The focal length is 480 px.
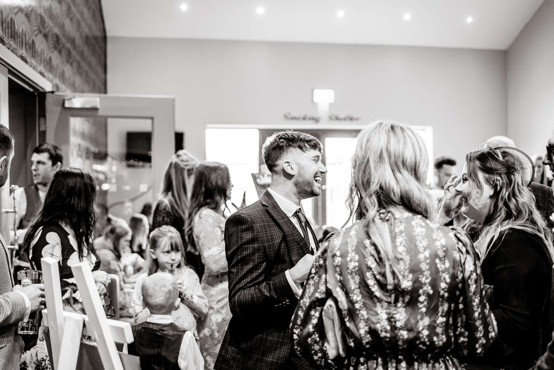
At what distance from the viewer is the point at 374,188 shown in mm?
1190

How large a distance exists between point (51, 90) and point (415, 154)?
3298 mm

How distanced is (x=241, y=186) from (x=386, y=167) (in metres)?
5.79

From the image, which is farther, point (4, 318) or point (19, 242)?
point (19, 242)

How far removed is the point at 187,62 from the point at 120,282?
429 centimetres

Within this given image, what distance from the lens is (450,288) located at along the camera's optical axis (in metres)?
1.13

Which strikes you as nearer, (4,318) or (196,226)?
(4,318)

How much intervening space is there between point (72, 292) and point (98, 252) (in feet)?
4.90

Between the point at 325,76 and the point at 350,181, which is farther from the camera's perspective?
the point at 325,76

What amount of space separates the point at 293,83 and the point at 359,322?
615 cm

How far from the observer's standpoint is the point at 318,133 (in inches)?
279

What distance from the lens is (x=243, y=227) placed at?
5.39ft

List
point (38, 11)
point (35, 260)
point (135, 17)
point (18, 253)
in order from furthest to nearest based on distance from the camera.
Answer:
point (135, 17), point (38, 11), point (18, 253), point (35, 260)

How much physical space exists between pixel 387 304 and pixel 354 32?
21.0 feet

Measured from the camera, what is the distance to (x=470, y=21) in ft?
22.7

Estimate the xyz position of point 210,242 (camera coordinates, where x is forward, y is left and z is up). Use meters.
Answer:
(2.40, 0.33, -0.29)

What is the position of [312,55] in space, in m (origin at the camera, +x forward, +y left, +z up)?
(7.07, -0.53, 1.92)

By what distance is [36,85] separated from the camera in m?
3.43

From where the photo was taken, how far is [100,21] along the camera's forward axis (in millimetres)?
6270

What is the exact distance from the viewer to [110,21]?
6.47 m

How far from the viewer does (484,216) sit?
160 cm

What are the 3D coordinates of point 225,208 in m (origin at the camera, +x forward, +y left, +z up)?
(2.72, 0.29, -0.14)

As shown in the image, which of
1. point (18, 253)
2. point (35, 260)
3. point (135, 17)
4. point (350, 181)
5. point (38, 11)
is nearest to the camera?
point (350, 181)
